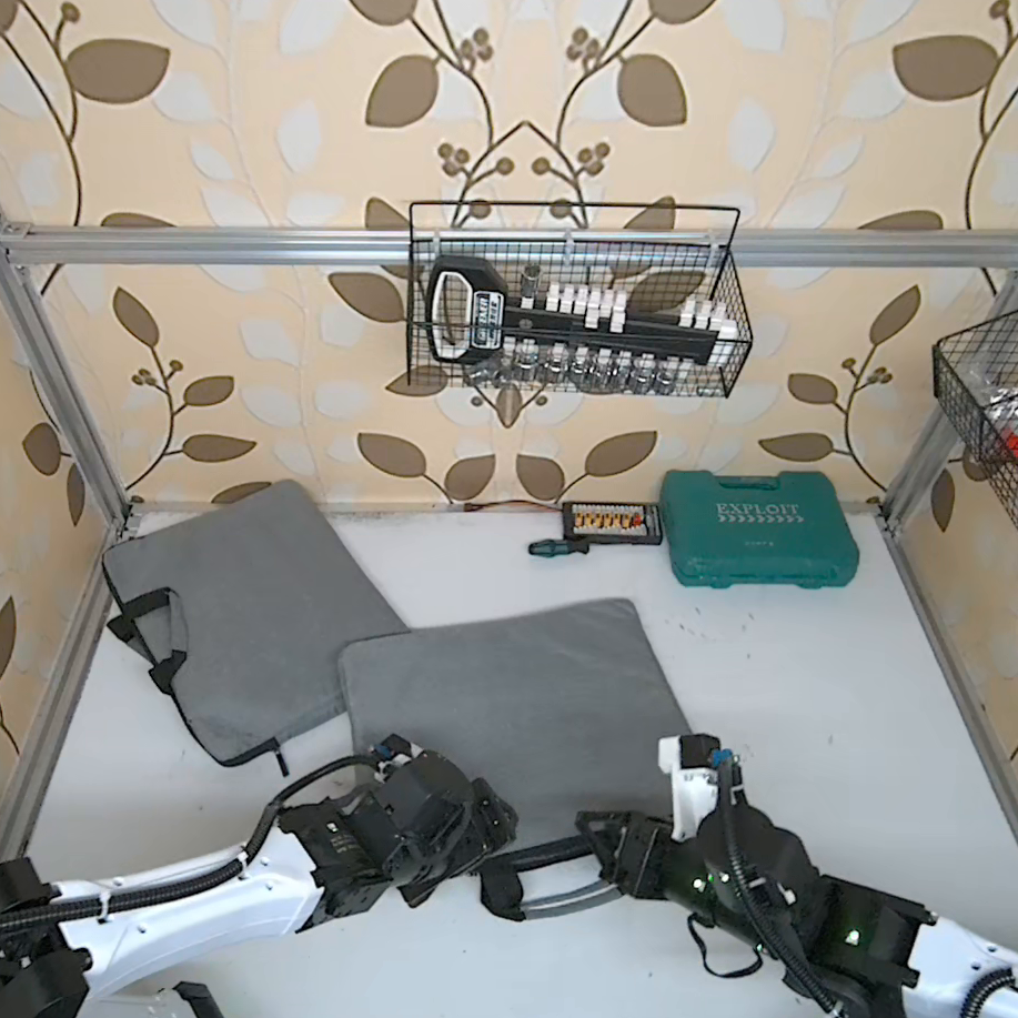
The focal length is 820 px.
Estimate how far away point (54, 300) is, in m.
1.01
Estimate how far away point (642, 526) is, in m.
1.19
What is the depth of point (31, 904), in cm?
45.3
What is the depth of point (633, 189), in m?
0.91
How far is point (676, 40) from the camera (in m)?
0.79
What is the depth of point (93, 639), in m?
1.10
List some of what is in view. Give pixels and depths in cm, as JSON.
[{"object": "black screwdriver bit set", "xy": [631, 524], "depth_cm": 119.0}, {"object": "green plastic tool case", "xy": [723, 528], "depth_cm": 114.2}, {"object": "black socket holder rail", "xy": [472, 311], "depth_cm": 85.8}]
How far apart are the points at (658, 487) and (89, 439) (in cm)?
82.7
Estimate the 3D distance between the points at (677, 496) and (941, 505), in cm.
38.1
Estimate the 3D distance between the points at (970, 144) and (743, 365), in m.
0.33
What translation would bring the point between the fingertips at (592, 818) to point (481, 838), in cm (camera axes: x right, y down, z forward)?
-10.8, 0.7, -4.2
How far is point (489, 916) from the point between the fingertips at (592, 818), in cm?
16.8
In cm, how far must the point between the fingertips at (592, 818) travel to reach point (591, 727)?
18.1
